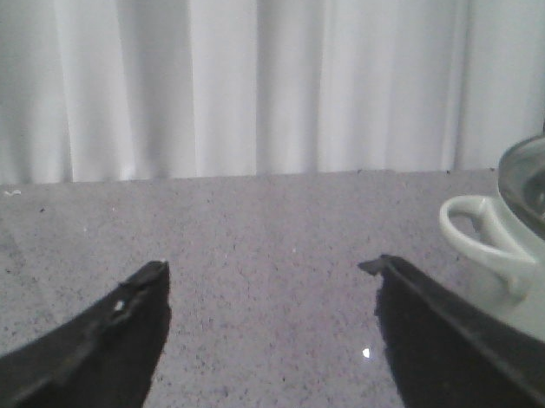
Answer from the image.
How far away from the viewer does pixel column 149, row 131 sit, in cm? 63 cm
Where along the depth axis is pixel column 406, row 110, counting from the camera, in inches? 24 in
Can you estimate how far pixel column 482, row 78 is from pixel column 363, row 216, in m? 0.27 m
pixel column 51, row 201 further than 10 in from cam yes
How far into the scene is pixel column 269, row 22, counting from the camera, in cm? 57 cm
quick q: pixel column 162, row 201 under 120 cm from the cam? yes
